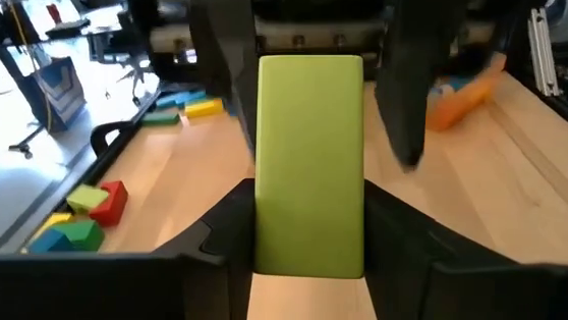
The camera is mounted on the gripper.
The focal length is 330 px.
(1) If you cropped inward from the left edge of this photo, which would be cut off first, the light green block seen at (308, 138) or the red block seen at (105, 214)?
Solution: the red block
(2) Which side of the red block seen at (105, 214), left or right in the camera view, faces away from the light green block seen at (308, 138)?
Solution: left
